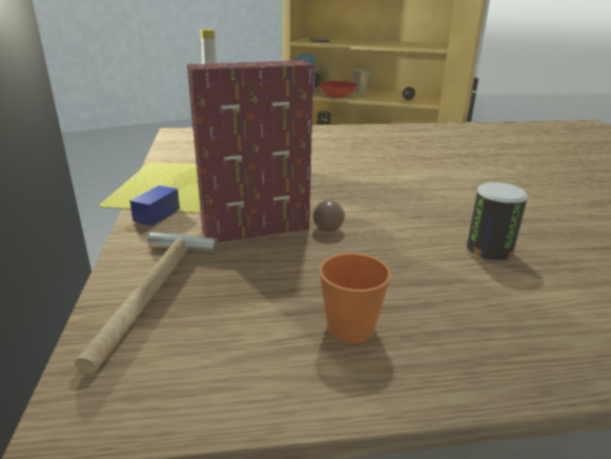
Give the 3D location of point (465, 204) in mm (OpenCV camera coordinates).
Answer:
(323, -50, 965)

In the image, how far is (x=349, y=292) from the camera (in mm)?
534

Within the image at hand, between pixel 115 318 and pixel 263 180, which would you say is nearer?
pixel 115 318

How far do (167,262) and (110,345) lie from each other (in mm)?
175

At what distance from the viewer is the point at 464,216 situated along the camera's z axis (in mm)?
916

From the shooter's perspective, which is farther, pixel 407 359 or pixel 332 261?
pixel 332 261

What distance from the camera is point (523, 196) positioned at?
2.371 feet

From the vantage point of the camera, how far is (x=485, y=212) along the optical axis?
0.735 metres

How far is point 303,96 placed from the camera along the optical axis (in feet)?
2.436

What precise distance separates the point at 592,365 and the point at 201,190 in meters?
0.585

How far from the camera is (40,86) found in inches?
50.11

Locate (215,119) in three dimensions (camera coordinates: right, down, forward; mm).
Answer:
(-135, -164, 711)

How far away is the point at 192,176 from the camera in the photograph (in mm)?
1074

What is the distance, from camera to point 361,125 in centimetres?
150.4

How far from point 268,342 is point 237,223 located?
0.274m

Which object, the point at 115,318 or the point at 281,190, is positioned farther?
the point at 281,190

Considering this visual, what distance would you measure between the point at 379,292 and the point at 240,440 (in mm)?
216

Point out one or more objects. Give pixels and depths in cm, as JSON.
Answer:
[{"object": "box", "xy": [252, 146], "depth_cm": 75.0}, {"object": "block", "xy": [155, 204], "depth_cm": 84.3}, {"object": "hammer", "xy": [142, 295], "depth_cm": 62.4}, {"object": "cup", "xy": [353, 305], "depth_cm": 54.5}]
